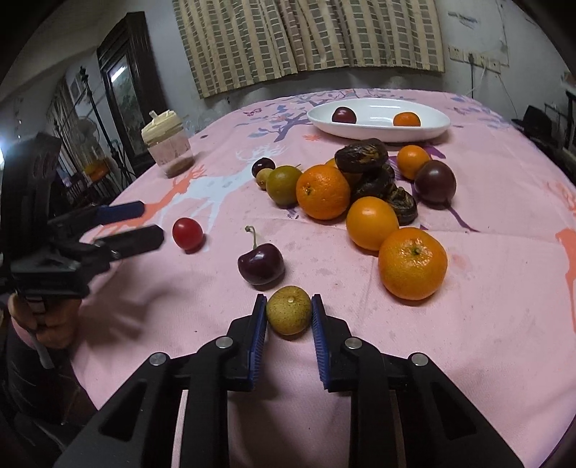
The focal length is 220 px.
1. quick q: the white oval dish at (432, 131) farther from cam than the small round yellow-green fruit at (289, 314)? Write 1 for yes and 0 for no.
1
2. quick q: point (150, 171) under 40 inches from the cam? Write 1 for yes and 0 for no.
1
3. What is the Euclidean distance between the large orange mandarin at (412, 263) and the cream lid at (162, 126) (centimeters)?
around 41.3 centimeters
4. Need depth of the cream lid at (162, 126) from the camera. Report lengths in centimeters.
around 30.4 centimeters
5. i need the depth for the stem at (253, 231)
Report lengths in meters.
around 0.193 meters
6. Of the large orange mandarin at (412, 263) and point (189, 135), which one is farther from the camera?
point (189, 135)
